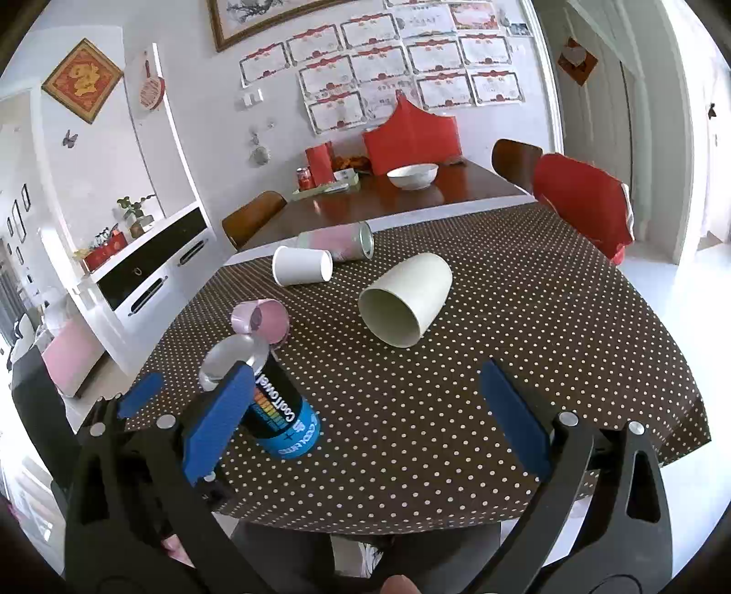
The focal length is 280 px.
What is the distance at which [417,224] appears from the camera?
1.968 ft

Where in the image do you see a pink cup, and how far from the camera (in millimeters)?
[261,320], 350 millimeters

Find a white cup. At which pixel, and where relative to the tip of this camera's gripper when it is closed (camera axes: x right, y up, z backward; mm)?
(302,272), offset (-111, 51, -332)

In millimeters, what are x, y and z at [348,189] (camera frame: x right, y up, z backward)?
(-77, 365, -1074)

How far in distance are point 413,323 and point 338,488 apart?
0.200 metres

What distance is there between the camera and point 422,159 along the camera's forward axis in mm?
1132

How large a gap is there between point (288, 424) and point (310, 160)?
124.2cm

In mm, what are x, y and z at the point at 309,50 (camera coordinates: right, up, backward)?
(-290, 1157, -1032)

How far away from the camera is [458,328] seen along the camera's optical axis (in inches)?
12.22

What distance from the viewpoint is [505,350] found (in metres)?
0.263

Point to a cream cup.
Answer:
(405, 299)

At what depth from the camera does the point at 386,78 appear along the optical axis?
3.637 feet

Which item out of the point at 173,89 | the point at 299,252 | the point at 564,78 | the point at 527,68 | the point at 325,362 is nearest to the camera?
the point at 325,362

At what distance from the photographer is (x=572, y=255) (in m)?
0.356

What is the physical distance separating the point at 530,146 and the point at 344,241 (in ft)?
2.742

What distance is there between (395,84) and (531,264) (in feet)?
3.959

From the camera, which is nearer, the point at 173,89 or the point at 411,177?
the point at 411,177

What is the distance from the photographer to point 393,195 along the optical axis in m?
0.842

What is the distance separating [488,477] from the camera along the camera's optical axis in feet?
0.529

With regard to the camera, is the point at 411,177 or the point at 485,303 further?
the point at 411,177

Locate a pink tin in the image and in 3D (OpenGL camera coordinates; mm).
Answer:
(338, 242), at (-51, 68, -489)
